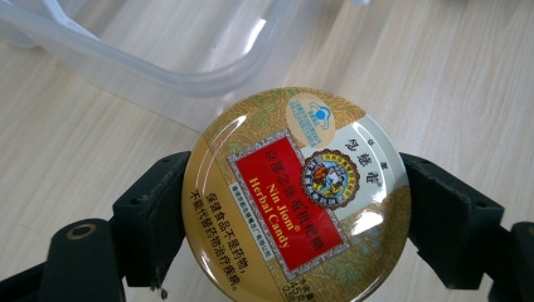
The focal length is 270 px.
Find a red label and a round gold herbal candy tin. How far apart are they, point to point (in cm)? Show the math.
Red label: at (305, 234), depth ≈ 7.4 cm
Round gold herbal candy tin: at (295, 195), depth ≈ 7.6 cm
Difference in the image plane ≈ 1.1 cm
Depth difference = 7.6 - 7.4 = 0.2 cm
Distance = √(difference in the image plane² + depth difference²) = √(1.1² + 0.2²) = 1.1 cm
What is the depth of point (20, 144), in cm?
22.4
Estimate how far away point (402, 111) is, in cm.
22.4
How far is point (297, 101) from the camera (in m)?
0.081
